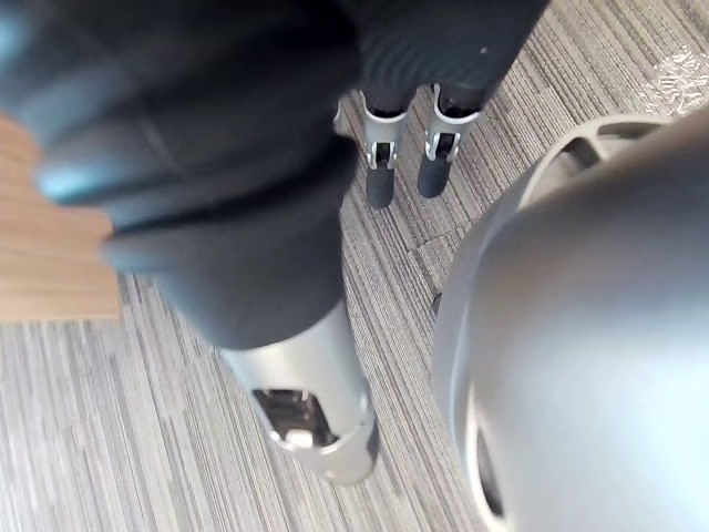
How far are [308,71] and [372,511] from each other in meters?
0.71

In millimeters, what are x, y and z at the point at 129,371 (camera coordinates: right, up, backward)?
(-611, -264, -958)

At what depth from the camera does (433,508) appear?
55.9cm

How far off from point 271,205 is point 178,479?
100.1 centimetres

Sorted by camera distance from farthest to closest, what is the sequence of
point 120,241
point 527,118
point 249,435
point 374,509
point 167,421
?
1. point 167,421
2. point 249,435
3. point 374,509
4. point 527,118
5. point 120,241

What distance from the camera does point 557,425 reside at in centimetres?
9.2

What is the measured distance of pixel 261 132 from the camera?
70 mm

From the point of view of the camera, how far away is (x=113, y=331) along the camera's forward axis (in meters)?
1.00

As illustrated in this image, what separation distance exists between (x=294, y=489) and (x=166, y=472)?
1.312ft

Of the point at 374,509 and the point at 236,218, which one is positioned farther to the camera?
the point at 374,509

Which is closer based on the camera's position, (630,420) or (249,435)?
(630,420)

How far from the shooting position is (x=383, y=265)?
62.1 centimetres

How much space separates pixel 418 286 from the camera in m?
0.59

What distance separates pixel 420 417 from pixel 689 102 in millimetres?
594

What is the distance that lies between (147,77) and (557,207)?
0.11 m

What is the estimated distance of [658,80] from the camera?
17.97 inches

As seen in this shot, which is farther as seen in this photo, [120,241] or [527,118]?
[527,118]

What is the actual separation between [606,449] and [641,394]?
0.02 meters

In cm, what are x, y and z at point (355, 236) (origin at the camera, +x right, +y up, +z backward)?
(2.0, 8.2, -65.2)

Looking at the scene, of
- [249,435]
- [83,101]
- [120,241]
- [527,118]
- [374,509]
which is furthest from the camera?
[249,435]

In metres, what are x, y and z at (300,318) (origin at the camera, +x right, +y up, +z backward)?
(-0.014, -0.013, -0.110)

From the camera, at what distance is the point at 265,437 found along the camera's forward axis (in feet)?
2.40

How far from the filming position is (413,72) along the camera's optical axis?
0.09 meters
